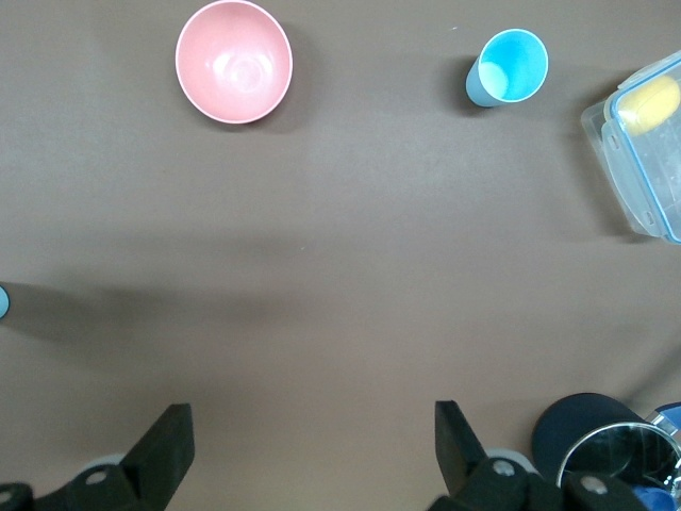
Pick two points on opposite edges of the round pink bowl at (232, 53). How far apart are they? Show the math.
True size ≈ 13.4 cm
Edge pixels: (176, 61), (292, 61)
Size in pixels = 292 − 176 = 116 px
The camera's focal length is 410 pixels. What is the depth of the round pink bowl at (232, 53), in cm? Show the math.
Distance = focal length × true size / size in pixels = 410 × 13.4 / 116 = 47.4 cm
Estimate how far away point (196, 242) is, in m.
0.56
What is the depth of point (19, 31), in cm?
51.8
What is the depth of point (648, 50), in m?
0.53
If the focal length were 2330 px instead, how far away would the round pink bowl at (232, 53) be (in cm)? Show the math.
Distance = focal length × true size / size in pixels = 2330 × 13.4 / 116 = 269.2 cm
